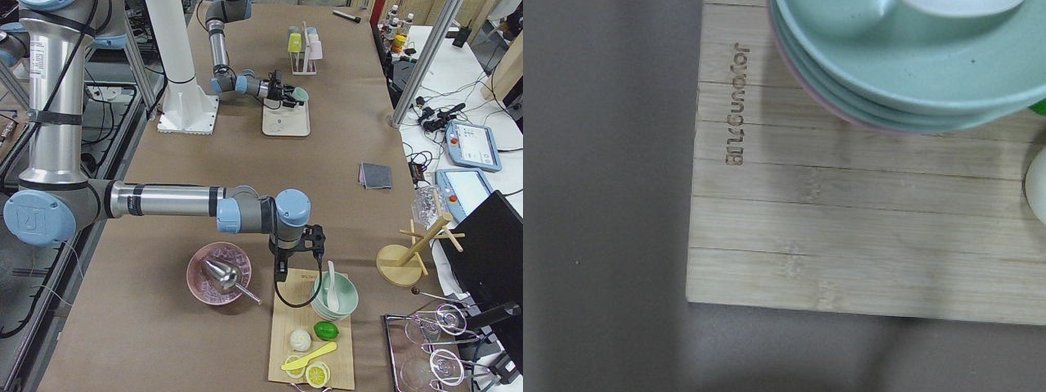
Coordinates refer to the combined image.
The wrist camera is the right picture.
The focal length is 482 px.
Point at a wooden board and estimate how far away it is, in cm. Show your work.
Pixel: (810, 234)
Edges: (695, 140), (1028, 163)
Size in the image = √((1028 − 695)² + (163 − 140)²) = 334 px
Real size ≈ 19.5 cm
Distance from the camera = focal length × real size / size in the image = 482 × 19.5 / 334 = 28.1 cm
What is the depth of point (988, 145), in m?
0.281
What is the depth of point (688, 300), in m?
0.289
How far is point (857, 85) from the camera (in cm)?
17.0
